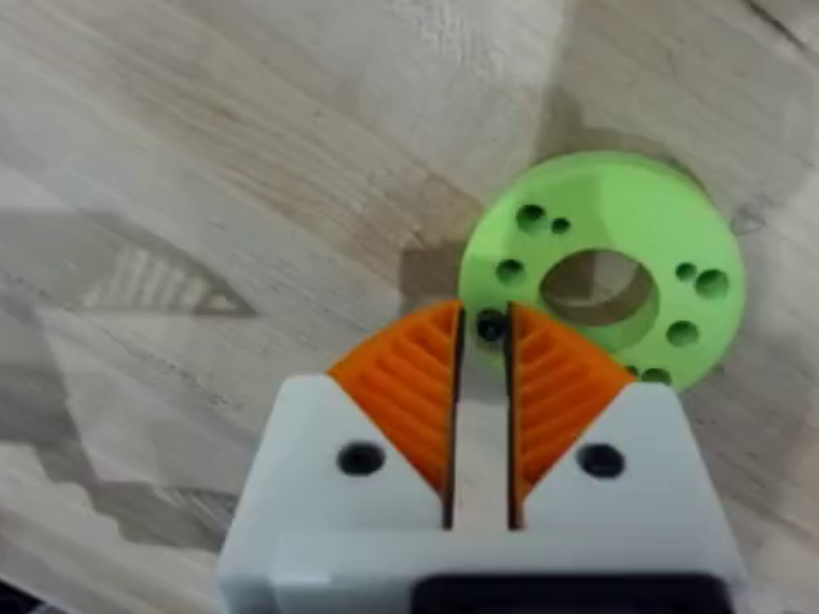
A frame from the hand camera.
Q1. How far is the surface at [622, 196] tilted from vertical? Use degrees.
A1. approx. 89 degrees

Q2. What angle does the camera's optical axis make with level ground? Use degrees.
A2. approx. 58 degrees

